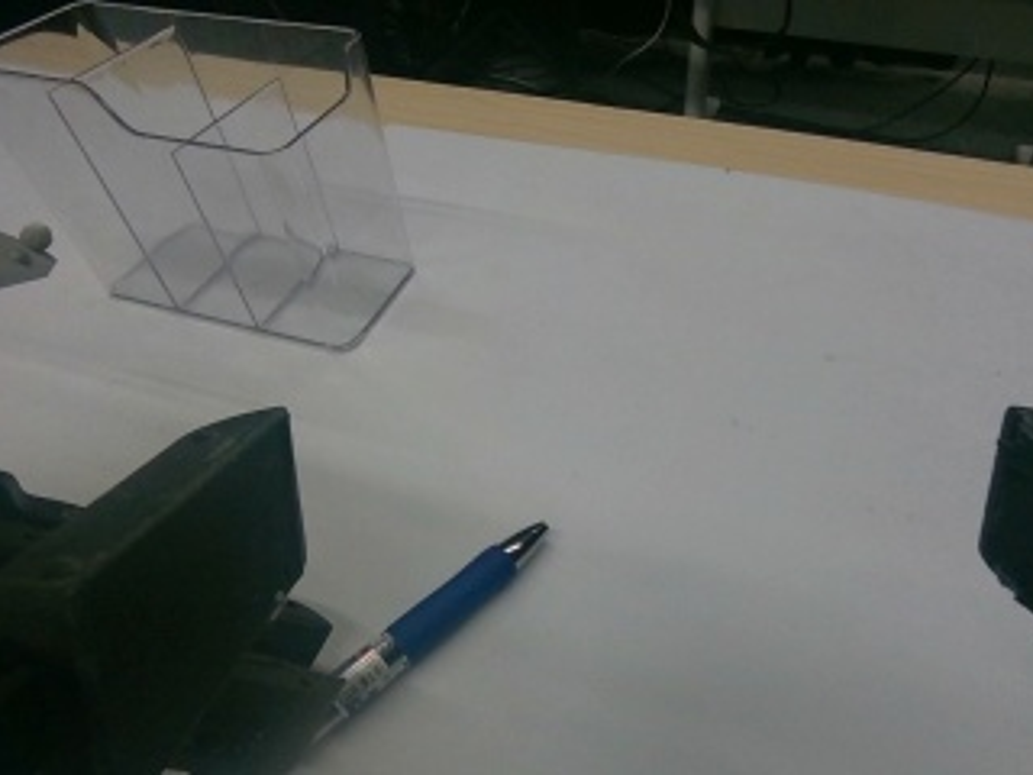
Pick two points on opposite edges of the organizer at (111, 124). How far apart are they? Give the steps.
Real span ≈ 13.4 cm
Opposite edges: (14, 153), (396, 194)
Span in pixels = √((396 - 14)² + (194 - 153)²) = 384 px
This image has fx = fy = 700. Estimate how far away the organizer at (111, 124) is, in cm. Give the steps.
Depth = focal length × real span / span in pixels = 700 × 13.4 / 384 = 24.4 cm
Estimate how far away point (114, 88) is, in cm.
24.3
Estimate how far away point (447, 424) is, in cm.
25.0
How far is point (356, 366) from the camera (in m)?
0.271
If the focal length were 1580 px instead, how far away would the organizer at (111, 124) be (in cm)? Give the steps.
Depth = focal length × real span / span in pixels = 1580 × 13.4 / 384 = 55.1 cm
